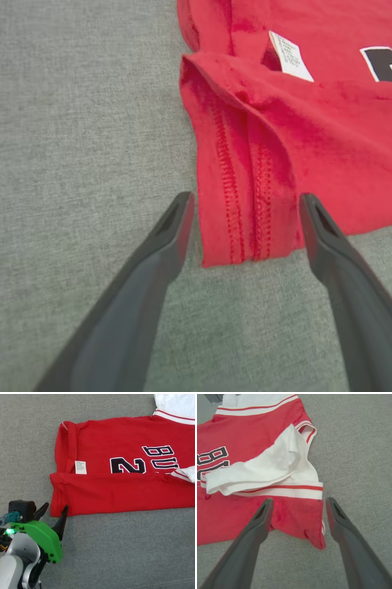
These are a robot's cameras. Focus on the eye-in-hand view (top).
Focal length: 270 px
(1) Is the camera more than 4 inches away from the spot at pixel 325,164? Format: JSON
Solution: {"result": true}
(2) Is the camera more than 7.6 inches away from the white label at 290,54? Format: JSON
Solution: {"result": false}
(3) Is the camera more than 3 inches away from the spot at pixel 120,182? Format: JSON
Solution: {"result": true}
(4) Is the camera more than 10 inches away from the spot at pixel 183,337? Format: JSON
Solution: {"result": false}
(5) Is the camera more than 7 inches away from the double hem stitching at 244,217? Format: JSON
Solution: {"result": false}
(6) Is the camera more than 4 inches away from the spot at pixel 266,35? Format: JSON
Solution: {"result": true}
